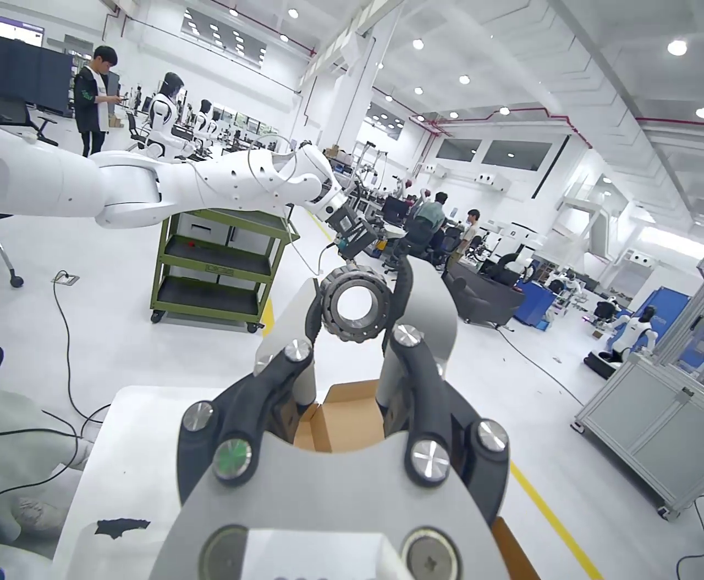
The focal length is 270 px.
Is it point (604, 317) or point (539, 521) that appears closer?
point (539, 521)

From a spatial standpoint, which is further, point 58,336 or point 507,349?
point 507,349

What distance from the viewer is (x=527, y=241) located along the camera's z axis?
363.4 centimetres

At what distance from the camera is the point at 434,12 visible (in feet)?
11.880

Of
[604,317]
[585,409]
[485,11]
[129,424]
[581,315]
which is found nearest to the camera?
[129,424]

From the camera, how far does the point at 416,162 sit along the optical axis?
6864mm

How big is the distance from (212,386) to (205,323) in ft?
1.769

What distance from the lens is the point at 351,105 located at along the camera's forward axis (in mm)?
4486

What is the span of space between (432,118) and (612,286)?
5.702 m

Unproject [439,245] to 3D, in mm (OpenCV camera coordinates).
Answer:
(1524, -530, 4133)

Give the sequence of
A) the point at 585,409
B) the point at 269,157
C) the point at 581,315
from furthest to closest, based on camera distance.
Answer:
the point at 581,315 > the point at 585,409 > the point at 269,157

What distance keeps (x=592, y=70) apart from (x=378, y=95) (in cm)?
453.1

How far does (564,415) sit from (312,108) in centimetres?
734.8

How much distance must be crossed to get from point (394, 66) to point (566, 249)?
542.5cm

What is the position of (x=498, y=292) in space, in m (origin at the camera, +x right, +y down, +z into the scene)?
(2.139, 0.190, 3.545)

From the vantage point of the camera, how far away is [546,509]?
1380 mm

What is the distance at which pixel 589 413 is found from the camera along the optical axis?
2.210 m

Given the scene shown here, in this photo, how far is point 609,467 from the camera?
191.3cm

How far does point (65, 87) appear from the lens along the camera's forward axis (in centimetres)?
398.3

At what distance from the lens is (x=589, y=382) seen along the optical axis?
3351 mm

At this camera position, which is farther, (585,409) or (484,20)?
(484,20)

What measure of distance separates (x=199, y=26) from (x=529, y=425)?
369.86 inches

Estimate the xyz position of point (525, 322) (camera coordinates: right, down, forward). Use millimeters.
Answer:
(3240, 772, 4525)
